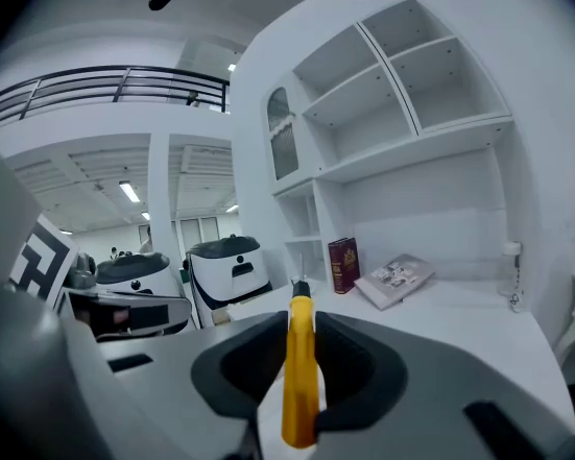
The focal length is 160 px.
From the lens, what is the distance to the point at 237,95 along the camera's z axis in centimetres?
172.4

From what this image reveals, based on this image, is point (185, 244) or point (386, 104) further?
point (185, 244)

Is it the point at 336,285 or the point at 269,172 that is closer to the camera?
the point at 336,285

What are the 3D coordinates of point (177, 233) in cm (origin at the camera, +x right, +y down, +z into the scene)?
(-357.5, 8.5, 464.4)

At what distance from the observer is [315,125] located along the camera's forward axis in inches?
26.95

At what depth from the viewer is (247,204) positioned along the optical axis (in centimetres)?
171.7

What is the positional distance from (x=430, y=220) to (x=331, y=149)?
1.879 ft

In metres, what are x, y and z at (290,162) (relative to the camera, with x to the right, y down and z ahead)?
(0.012, -0.321, 0.712)

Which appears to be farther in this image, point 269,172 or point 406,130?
point 269,172

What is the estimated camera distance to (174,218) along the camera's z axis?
4.603 metres

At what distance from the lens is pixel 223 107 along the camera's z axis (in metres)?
2.037

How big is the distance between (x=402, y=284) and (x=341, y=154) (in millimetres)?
682

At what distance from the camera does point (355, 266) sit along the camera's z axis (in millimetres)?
672

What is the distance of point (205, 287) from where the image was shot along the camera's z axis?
3.276ft

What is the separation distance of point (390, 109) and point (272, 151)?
0.622 metres

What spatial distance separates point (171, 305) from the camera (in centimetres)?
15.3

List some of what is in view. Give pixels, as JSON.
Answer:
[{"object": "yellow handle", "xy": [301, 384]}]

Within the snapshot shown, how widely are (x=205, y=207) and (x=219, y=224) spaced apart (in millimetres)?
780
